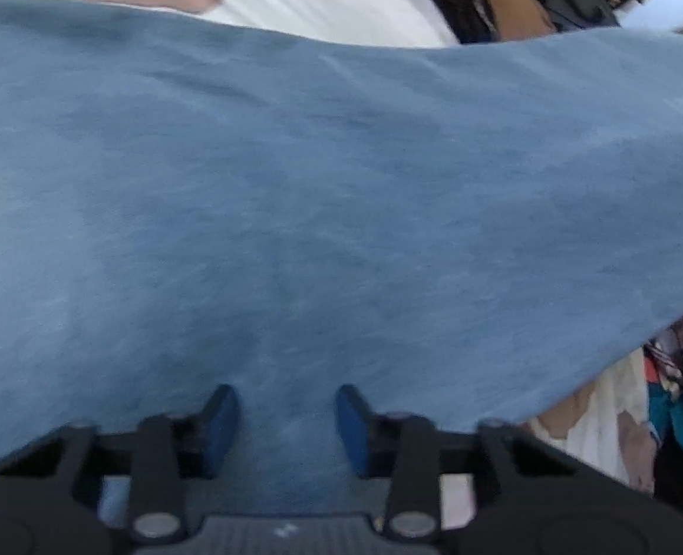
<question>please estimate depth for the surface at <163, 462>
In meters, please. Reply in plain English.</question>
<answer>The z-distance from the camera to the surface at <163, 462> is 0.075 m.</answer>
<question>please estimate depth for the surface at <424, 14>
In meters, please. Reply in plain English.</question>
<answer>The z-distance from the camera to the surface at <424, 14> is 0.519 m.</answer>
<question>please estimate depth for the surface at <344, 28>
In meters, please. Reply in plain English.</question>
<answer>The z-distance from the camera to the surface at <344, 28> is 0.386 m.</answer>
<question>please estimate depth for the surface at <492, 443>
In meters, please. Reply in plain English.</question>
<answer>The z-distance from the camera to the surface at <492, 443> is 0.089 m.</answer>
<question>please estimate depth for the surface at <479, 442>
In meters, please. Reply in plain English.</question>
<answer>The z-distance from the camera to the surface at <479, 442> is 0.092 m.</answer>
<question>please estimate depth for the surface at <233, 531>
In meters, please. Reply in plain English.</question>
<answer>The z-distance from the camera to the surface at <233, 531> is 0.058 m.</answer>
